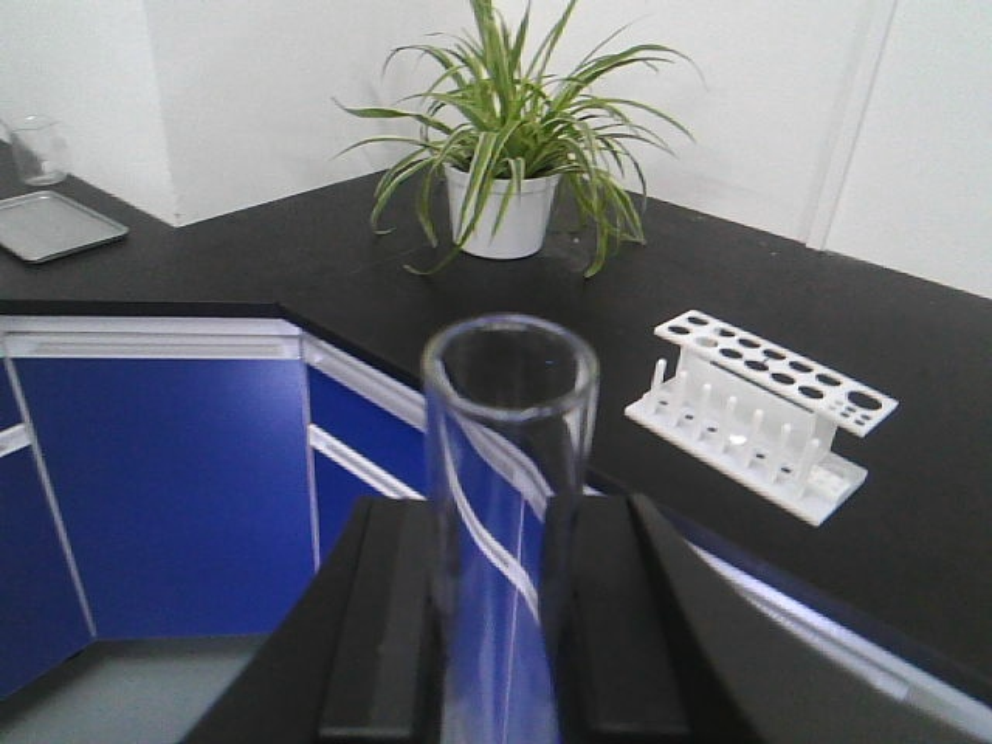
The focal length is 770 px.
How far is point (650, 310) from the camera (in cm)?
101.6
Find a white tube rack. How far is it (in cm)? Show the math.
Position in the image: (755, 409)
Endpoints: (727, 474), (784, 349)
Apparent size = √((784 - 727)² + (474 - 349)²) = 137 px
Physical size ≈ 13.7 cm
Depth = focal length · physical size / apparent size = 770 · 13.7 / 137 = 77.0 cm
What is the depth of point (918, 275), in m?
1.165
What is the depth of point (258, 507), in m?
1.192
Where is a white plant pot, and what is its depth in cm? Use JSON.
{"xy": [518, 239], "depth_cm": 111.2}
